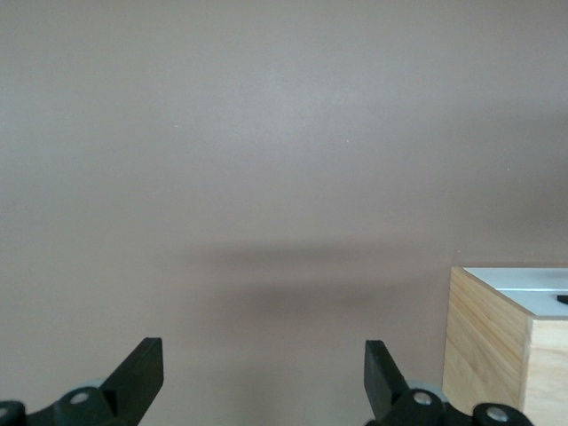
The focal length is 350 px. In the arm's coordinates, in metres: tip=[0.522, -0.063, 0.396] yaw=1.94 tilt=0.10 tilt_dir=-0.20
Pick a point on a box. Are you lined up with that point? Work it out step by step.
Box: pixel (497, 346)
Where the gripper would land: (293, 213)
Offset right in the picture ≈ 0.256 m
Offset up in the picture ≈ -0.146 m
Picture right, in the arm's axes = (cos(yaw), sin(yaw)) = (cos(1.94), sin(1.94)) = (-0.361, 0.933)
Picture up, in the arm's axes = (-sin(yaw), cos(yaw)) = (-0.933, -0.361)
Move = offset right × picture right + offset up × picture up = 0.256 × (-0.361, 0.933) + (-0.146) × (-0.933, -0.361) = (0.044, 0.292) m
Target = tip + move = (0.522, -0.063) + (0.044, 0.292) = (0.566, 0.229) m
Distance to move = √(0.044² + 0.292²) = 0.295 m
Lined up (within 0.02 m)? 0.295 ≥ 0.02, so no
